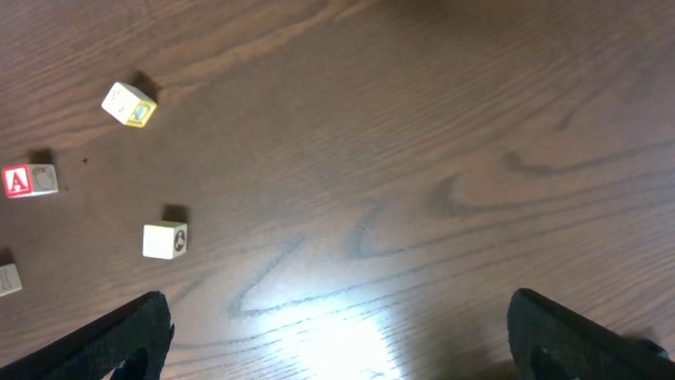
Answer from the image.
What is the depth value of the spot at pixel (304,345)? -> Roughly 36cm.
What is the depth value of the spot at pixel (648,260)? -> Roughly 32cm.
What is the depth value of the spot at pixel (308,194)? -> Roughly 35cm.
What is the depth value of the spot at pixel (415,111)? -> Roughly 33cm.
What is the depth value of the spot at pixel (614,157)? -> Roughly 32cm.
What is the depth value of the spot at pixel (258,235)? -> Roughly 35cm.
